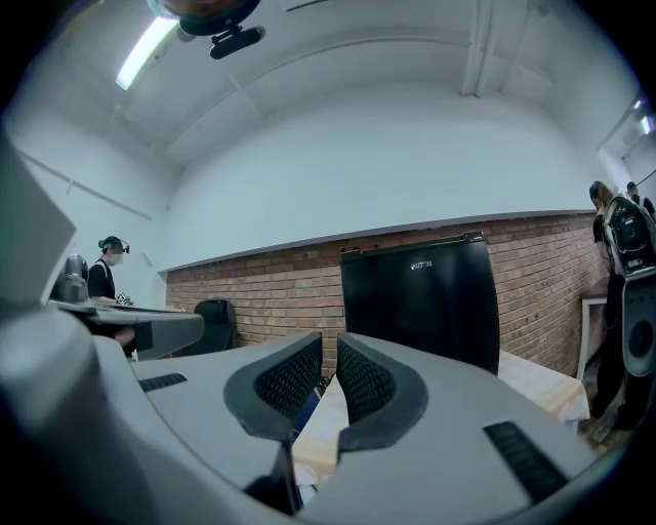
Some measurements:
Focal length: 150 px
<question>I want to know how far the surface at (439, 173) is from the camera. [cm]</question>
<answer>Its depth is about 73.2 centimeters.</answer>
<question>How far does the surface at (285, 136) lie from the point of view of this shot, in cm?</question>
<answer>Roughly 114.2 centimeters from the viewpoint.</answer>
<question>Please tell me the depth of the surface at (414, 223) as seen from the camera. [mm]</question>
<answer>Estimated at 724 millimeters.</answer>
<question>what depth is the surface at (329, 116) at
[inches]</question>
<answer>Around 41.9 inches.</answer>
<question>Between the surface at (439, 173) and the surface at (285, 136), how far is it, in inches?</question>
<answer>Somewhere around 49.1 inches.</answer>
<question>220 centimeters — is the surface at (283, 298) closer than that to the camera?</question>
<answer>Yes.</answer>
